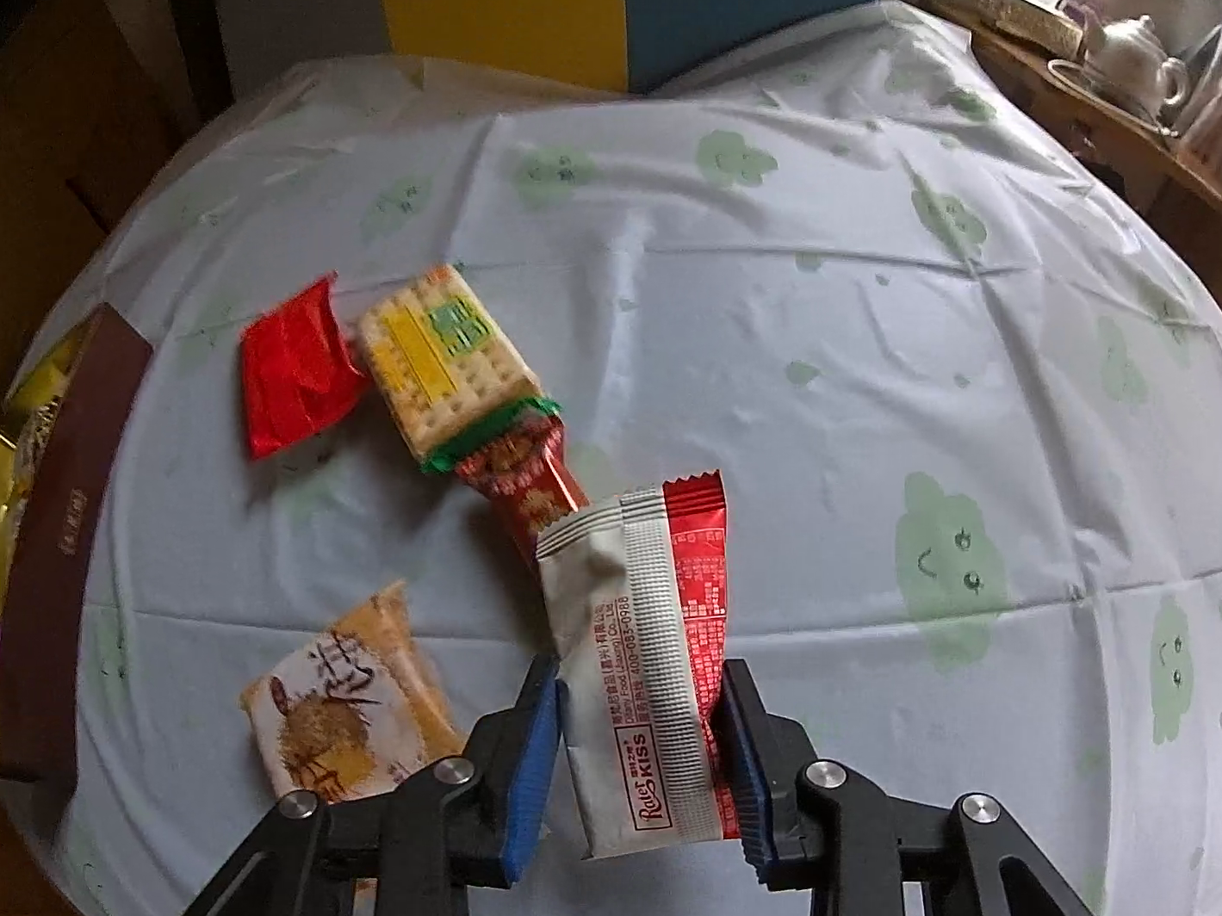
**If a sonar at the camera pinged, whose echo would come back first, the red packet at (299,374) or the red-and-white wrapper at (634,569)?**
the red-and-white wrapper

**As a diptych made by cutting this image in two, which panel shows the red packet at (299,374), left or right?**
left

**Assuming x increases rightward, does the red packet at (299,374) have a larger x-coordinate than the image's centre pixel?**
no

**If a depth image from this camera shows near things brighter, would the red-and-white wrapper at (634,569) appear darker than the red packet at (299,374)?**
no

